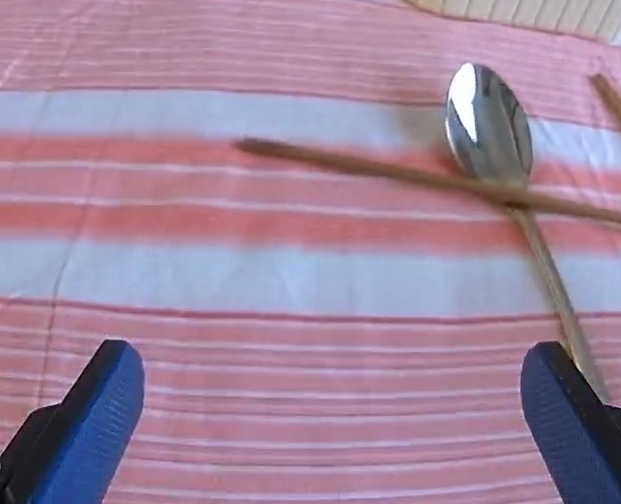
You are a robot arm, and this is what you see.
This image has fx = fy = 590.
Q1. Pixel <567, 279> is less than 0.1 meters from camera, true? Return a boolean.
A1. False

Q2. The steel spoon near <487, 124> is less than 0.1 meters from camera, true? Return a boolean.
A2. False

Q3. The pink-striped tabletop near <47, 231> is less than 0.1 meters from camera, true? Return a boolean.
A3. False

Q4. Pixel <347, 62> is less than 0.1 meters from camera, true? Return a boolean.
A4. False

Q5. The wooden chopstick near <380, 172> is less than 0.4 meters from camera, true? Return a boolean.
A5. True

